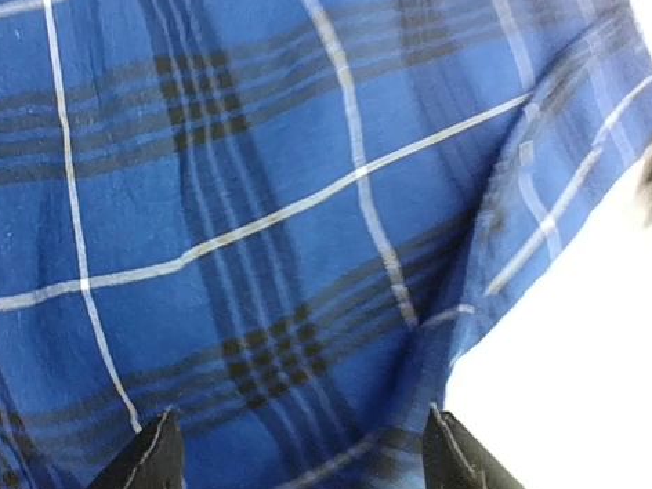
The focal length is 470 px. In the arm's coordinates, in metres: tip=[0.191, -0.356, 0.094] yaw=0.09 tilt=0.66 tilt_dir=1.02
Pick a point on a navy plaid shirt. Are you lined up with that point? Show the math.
Navy plaid shirt: at (224, 136)
Spot straight below the gripper: (214, 358)
Gap right in the image ≈ 0.005 m
Gap up in the image ≈ 0.084 m
Image right, in the arm's axes = (cos(yaw), sin(yaw)) = (cos(0.09), sin(0.09)) = (0.996, 0.090)
Image up, in the arm's axes = (-sin(yaw), cos(yaw)) = (-0.090, 0.996)
Move = gap right × image right + gap up × image up = 0.005 × (0.996, 0.090) + 0.084 × (-0.090, 0.996) = (-0.003, 0.084) m
Target = tip + move = (0.191, -0.356) + (-0.003, 0.084) = (0.188, -0.272) m
Distance to move = √((-0.003)² + 0.084²) = 0.084 m
Lined up (within 0.02 m)? 0.084 ≥ 0.02, so no
